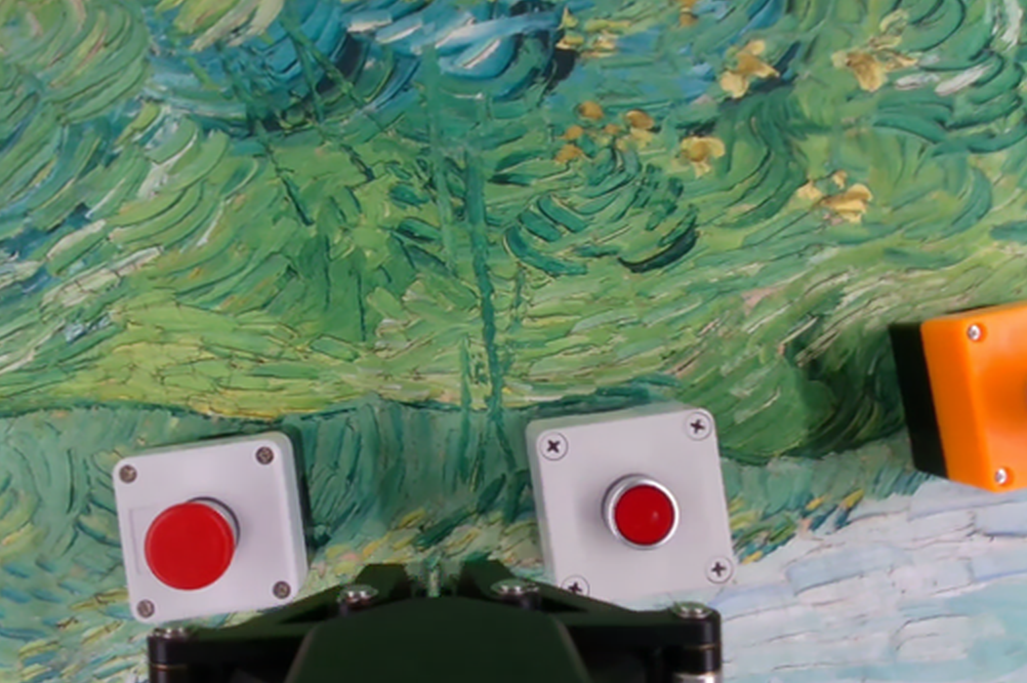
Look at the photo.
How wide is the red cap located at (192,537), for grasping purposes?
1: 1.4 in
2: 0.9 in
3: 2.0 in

1

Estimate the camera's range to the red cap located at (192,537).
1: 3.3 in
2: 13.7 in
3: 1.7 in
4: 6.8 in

2

